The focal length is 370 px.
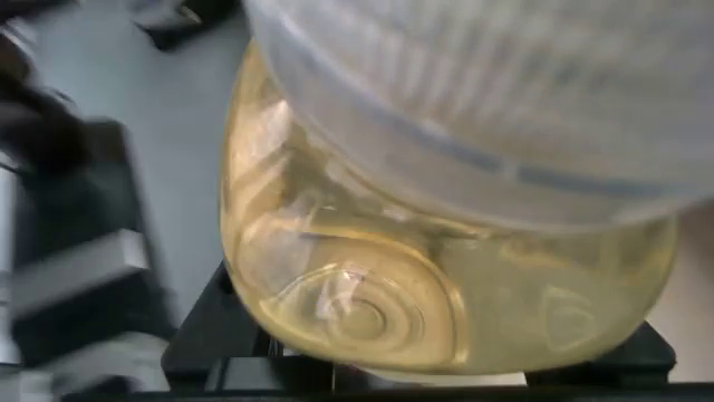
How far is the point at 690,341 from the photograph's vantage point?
1.043 feet

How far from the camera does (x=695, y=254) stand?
349mm

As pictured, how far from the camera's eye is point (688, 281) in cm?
34.0
